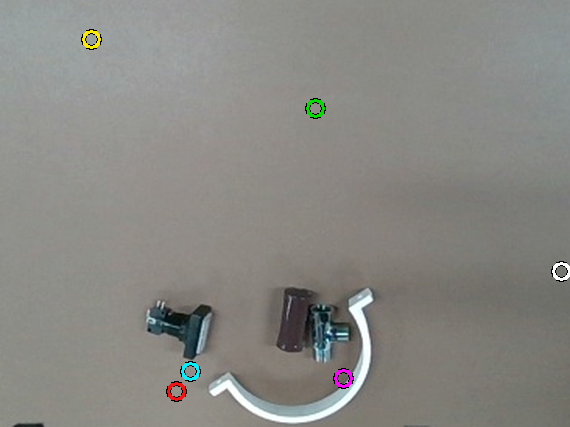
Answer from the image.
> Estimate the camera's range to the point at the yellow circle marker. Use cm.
58.4
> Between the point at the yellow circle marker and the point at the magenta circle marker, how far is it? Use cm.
43.2
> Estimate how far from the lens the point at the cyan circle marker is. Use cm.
64.7
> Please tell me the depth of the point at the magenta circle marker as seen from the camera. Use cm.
64.7
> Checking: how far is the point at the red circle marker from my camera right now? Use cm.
65.1
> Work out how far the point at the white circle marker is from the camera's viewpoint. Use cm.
62.3
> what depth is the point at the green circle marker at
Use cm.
59.5
